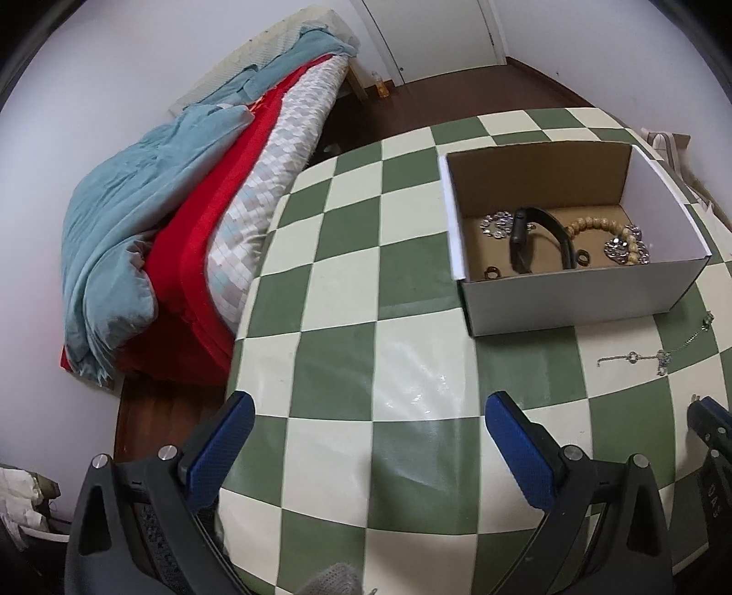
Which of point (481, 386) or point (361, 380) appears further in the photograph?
point (361, 380)

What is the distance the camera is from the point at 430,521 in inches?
5.55

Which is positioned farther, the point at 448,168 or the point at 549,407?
the point at 448,168

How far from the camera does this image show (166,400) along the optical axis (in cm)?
102.6

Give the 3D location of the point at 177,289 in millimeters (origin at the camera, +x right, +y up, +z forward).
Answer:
(-297, 33, 366)

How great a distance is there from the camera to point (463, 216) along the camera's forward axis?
0.780 feet

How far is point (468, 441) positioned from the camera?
0.520 ft

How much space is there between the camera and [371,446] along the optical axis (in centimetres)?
18.2

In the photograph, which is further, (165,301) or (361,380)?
(165,301)

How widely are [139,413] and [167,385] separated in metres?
0.375

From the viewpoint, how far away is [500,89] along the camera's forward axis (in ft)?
3.798

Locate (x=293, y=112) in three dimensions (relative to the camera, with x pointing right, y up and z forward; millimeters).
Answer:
(-221, 585, 659)

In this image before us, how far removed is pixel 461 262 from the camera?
5.41 inches

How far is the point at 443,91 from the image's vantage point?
136.4 centimetres

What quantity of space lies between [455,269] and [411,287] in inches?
3.74

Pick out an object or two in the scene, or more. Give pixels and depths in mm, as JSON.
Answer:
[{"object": "open cardboard box", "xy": [581, 298], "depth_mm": 129}, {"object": "table", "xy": [403, 284], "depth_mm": 237}]

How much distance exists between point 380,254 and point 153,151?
44.12 inches

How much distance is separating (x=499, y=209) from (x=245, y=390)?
29.5 centimetres
